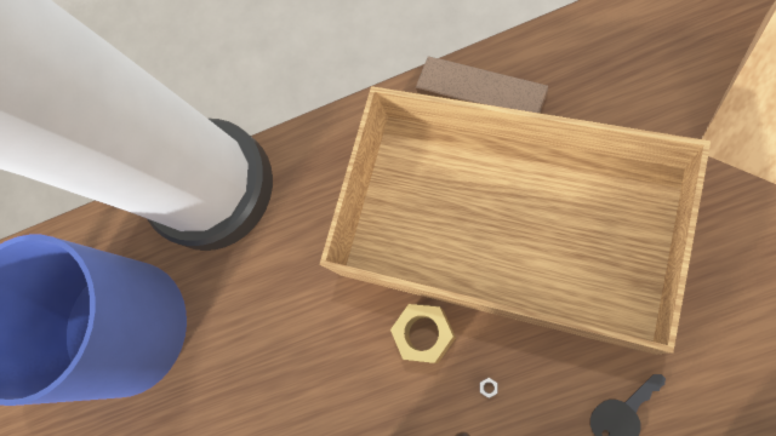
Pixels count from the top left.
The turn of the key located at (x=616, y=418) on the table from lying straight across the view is 43 degrees.
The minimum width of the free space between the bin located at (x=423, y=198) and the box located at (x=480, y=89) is 9 millimetres.
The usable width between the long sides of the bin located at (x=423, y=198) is 107 millimetres.
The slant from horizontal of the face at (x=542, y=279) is 0 degrees.
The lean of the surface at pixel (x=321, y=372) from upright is 90 degrees.
